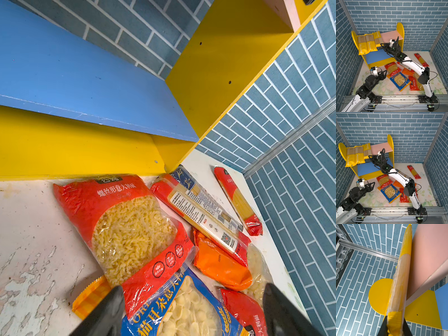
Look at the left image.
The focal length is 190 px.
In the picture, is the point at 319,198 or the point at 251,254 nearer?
the point at 251,254

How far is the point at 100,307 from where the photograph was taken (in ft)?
0.244

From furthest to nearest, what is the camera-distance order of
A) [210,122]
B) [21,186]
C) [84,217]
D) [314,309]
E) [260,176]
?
1. [260,176]
2. [314,309]
3. [210,122]
4. [21,186]
5. [84,217]

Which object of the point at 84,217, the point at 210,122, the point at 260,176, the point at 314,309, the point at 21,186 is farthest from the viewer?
the point at 260,176

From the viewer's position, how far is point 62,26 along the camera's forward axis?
1.600 ft

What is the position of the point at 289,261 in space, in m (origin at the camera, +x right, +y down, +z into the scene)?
(0.503, 0.363, 0.693)

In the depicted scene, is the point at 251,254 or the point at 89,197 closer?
the point at 89,197

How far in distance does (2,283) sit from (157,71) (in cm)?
53.7

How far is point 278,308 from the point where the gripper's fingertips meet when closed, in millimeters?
41

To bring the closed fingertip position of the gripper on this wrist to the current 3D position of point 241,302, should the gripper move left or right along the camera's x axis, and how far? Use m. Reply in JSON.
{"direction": "right", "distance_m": 0.152}

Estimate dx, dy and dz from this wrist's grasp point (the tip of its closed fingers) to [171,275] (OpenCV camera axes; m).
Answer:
(-0.005, 0.104, 0.202)

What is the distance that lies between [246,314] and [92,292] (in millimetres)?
315

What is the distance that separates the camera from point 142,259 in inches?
11.13

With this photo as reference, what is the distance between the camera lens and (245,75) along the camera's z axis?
386mm

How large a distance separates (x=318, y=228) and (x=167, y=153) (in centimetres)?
63.8

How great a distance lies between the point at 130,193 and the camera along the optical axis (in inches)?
13.89

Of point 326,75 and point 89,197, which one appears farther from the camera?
point 326,75

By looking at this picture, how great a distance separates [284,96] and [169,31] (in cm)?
46.9

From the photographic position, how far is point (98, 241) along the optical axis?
27.8 centimetres

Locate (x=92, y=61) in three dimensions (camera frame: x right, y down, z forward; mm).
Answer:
(-129, -173, 370)

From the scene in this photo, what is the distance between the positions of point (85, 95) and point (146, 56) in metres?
0.312

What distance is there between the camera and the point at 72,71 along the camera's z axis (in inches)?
12.50

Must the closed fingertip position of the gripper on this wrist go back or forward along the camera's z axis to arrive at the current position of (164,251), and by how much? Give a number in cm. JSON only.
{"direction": "forward", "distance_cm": 20.5}

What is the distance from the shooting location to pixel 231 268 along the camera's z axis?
393mm

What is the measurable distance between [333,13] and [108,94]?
0.656 meters

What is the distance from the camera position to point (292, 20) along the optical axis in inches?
11.82

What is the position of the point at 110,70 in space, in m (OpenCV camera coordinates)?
(-0.105, -0.172, 0.393)
